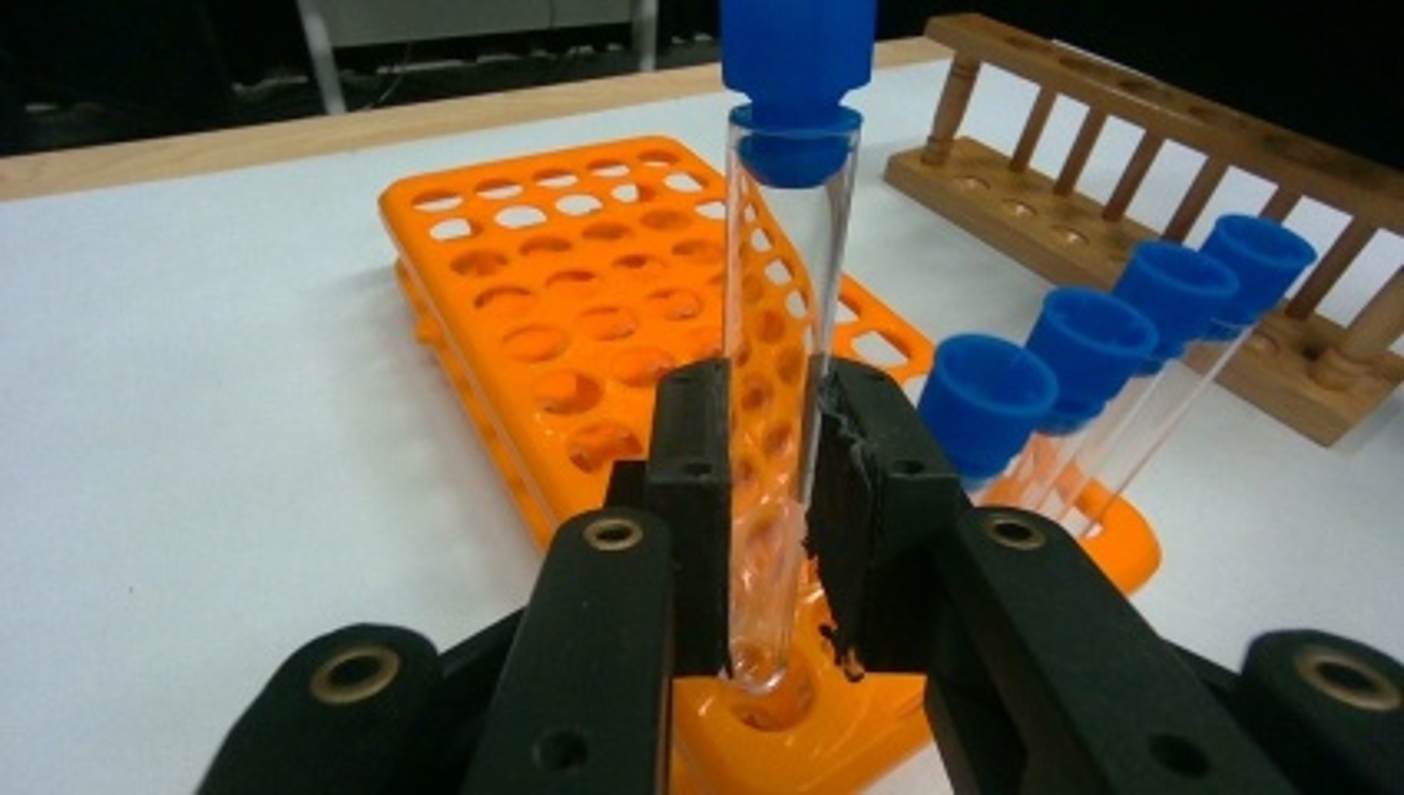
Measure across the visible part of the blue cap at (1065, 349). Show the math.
Actual span ≈ 1.5 cm
Opposite edges: (1036, 325), (1118, 393)
Span in the image = √((1118 − 1036)² + (393 − 325)²) = 107 px
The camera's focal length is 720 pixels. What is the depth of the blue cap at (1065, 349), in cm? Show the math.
Distance from the camera = focal length × actual span / span in the image = 720 × 1.5 / 107 = 10.1 cm
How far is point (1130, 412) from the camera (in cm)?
13.4
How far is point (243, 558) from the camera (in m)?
0.198
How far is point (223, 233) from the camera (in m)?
0.311
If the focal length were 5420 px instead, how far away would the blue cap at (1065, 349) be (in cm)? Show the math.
Distance from the camera = focal length × actual span / span in the image = 5420 × 1.5 / 107 = 76.0 cm
